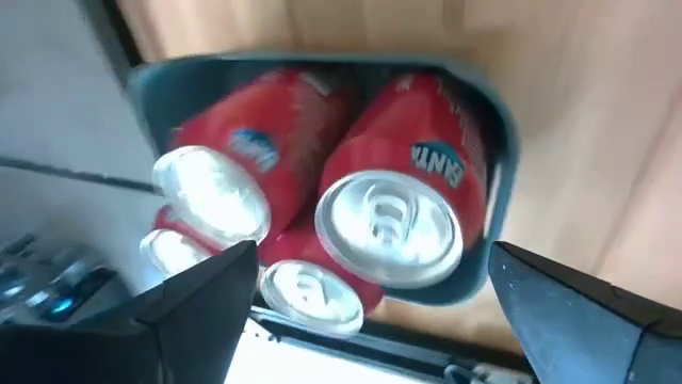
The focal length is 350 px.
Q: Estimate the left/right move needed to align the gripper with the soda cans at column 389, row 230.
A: Right by 0.3 in
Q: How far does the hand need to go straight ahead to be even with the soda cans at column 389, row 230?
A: 0.8 in
